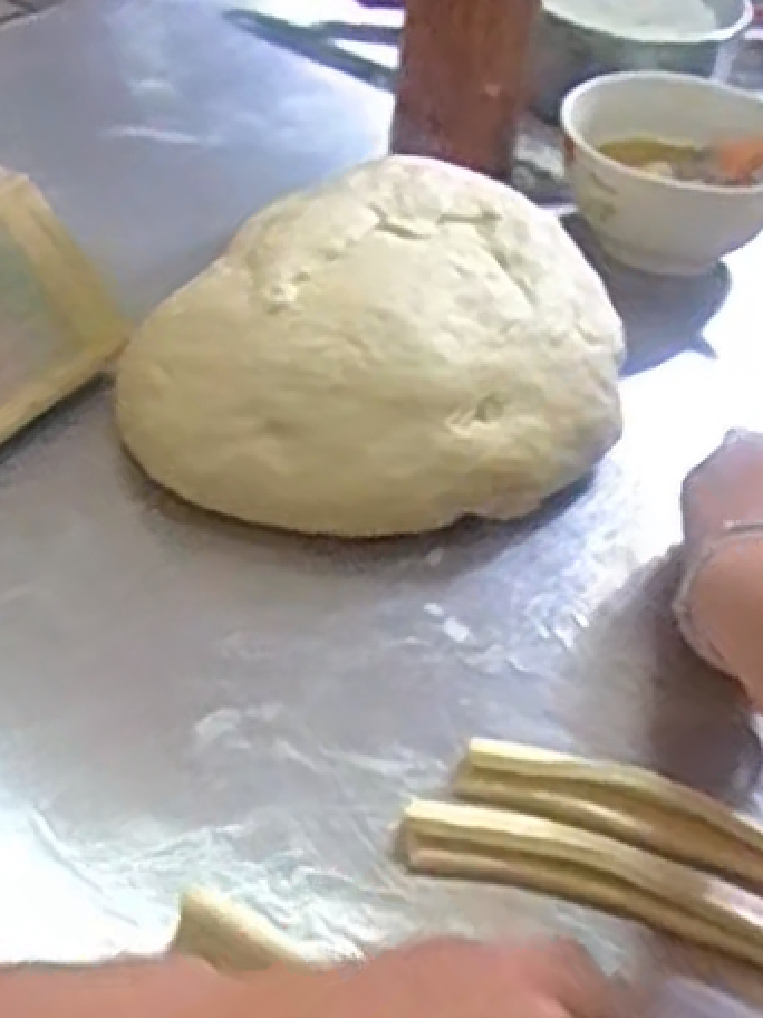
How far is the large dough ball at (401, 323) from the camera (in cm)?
71.3
